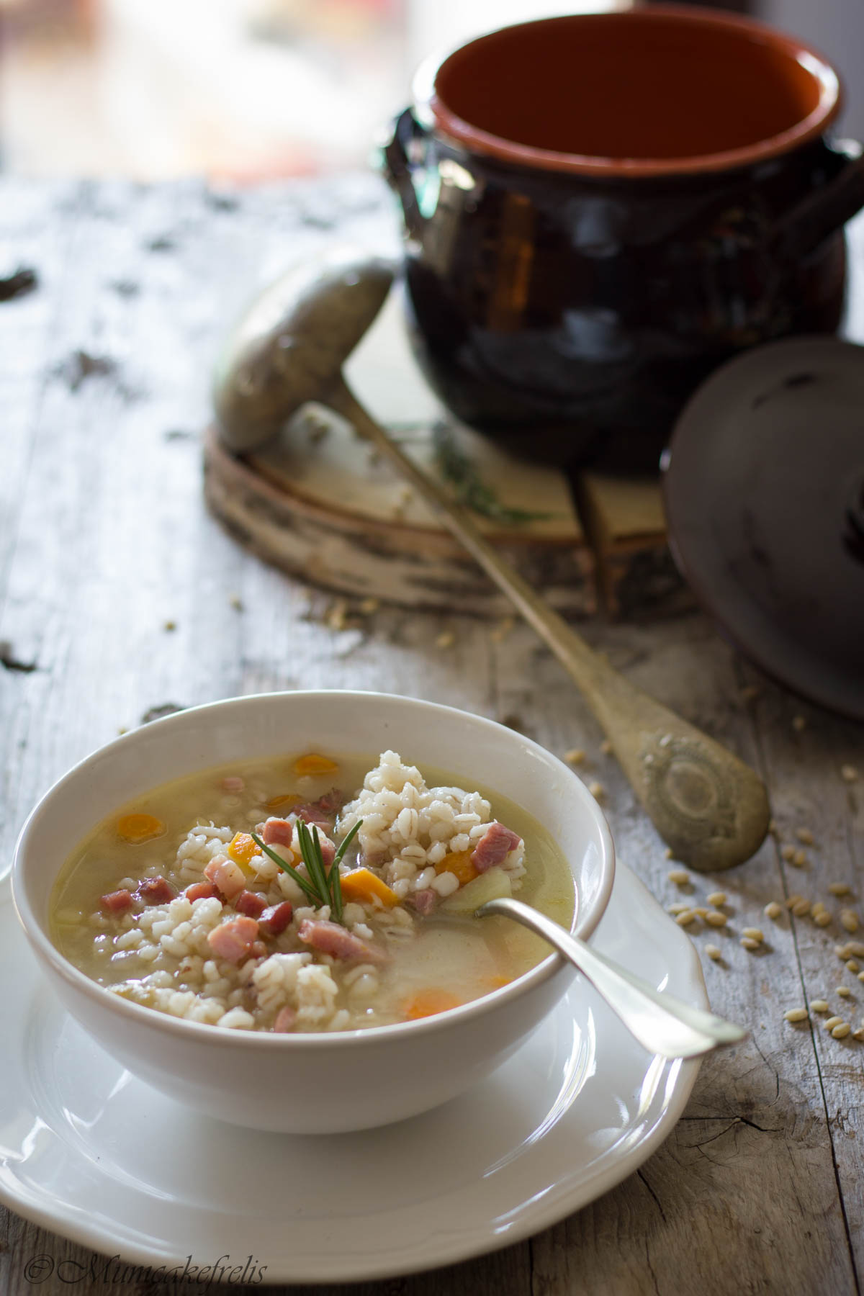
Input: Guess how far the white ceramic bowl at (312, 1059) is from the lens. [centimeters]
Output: The white ceramic bowl at (312, 1059) sits 48 cm from the camera.
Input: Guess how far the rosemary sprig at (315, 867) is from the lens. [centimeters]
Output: The rosemary sprig at (315, 867) sits 53 cm from the camera.
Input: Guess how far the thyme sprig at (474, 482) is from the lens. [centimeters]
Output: The thyme sprig at (474, 482) sits 79 cm from the camera.
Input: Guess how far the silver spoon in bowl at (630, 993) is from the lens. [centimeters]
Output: The silver spoon in bowl at (630, 993) sits 48 cm from the camera.
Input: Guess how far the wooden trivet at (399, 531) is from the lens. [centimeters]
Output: The wooden trivet at (399, 531) sits 77 cm from the camera.
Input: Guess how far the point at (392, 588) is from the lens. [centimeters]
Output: The point at (392, 588) sits 78 cm from the camera.
